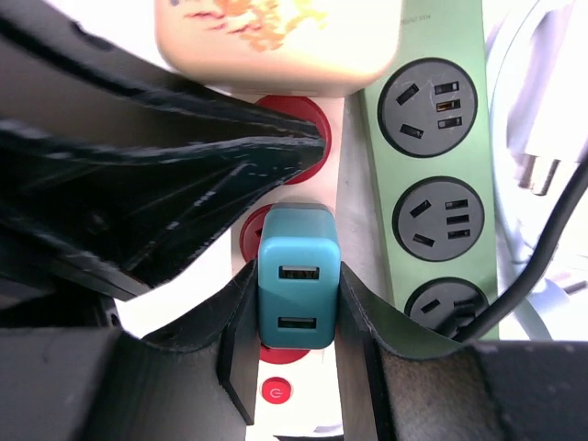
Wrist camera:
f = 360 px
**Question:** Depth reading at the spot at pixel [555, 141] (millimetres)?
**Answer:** 144mm

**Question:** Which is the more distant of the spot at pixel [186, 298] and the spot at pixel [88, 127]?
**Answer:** The spot at pixel [186, 298]

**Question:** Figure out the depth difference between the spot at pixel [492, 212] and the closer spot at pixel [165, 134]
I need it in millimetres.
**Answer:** 66mm

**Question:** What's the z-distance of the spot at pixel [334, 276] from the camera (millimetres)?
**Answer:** 117mm

